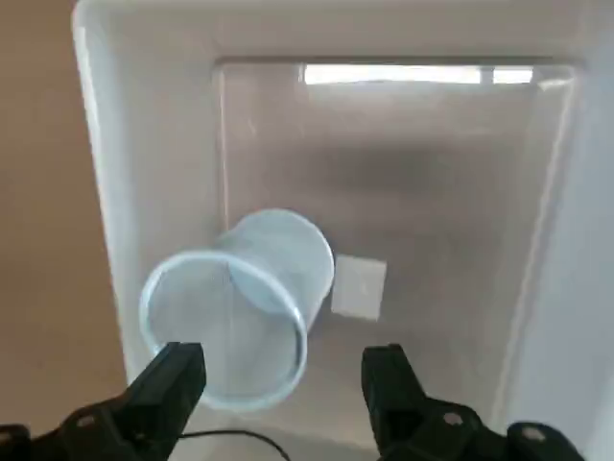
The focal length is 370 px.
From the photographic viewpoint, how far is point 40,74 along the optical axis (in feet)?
0.890

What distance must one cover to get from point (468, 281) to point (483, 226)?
0.039m

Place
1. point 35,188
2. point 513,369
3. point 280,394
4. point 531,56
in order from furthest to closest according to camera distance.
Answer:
point 35,188 > point 513,369 > point 531,56 > point 280,394

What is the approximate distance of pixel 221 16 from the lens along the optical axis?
0.231 metres

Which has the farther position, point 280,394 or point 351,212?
point 351,212

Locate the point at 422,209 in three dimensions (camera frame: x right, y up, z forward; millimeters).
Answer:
(72, 16, 239)

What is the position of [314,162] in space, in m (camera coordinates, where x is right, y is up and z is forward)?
(0.003, 0.047, 0.245)

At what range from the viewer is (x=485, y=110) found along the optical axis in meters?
0.214

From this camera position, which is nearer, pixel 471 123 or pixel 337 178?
pixel 471 123

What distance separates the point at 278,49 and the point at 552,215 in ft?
0.641

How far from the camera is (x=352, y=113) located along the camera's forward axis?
0.231 metres

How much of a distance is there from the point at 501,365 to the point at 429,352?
4.9 cm

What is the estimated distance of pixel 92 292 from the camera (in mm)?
323

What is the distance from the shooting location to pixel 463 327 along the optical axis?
256 millimetres

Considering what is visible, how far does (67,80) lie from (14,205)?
0.124 meters

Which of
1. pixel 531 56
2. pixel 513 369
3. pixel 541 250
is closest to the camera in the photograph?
pixel 531 56

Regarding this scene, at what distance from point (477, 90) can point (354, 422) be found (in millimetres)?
260

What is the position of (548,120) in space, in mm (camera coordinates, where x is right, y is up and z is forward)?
(135, 65, 208)

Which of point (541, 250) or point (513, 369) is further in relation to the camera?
point (513, 369)

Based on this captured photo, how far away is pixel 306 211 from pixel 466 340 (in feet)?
0.472

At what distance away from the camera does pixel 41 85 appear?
274 millimetres

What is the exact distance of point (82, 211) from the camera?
300mm

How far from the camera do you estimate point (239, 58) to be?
235 millimetres
